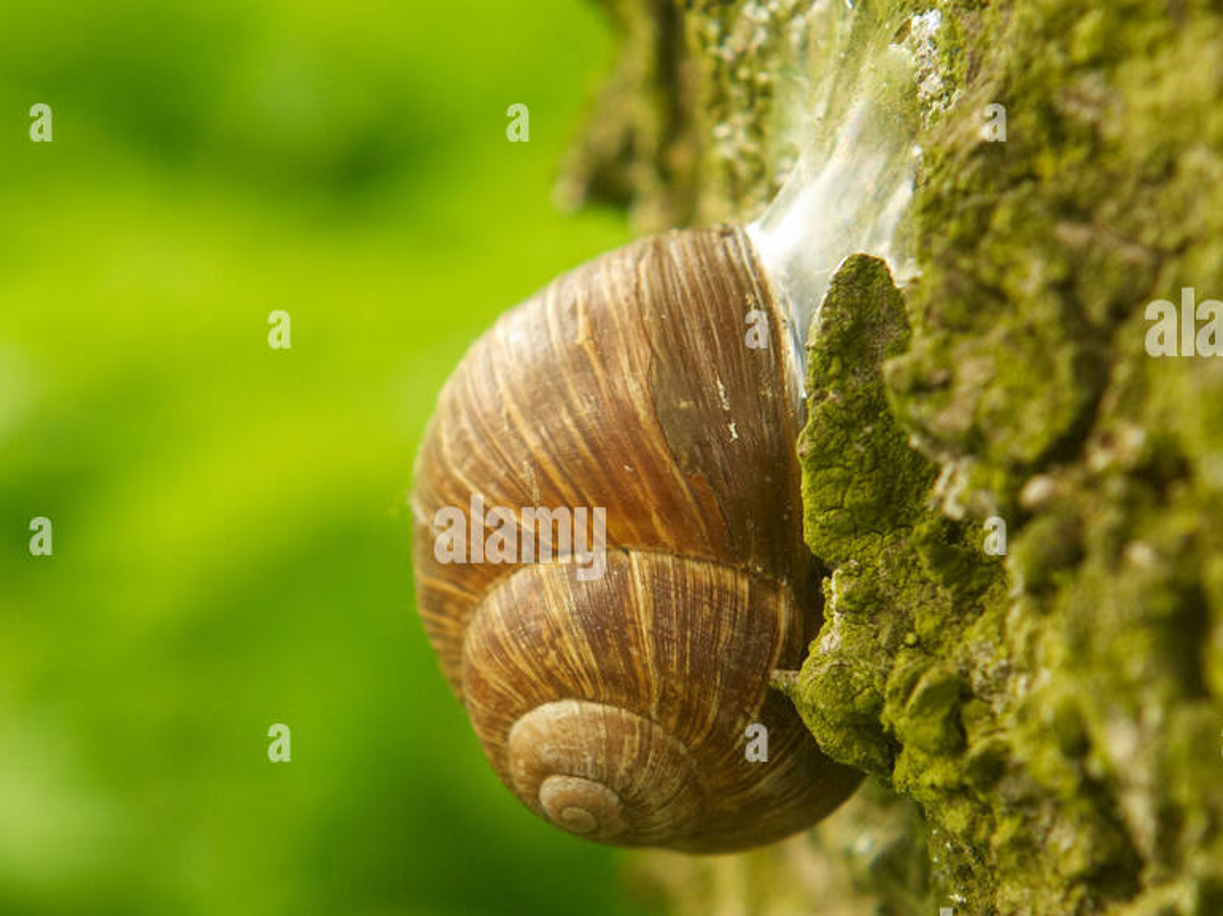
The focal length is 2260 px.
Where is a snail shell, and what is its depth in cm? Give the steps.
Location: (673, 555)
Endpoints: (617, 252), (656, 840)
Size in the image = sqrt((656 - 617)^2 + (840 - 252)^2) = 589 px
Real size ≈ 3.7 cm
Distance from the camera = focal length * real size / size in the image = 2260 * 3.7 / 589 = 14.2 cm
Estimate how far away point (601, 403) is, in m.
0.139
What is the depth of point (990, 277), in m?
0.123
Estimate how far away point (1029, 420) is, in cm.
12.1
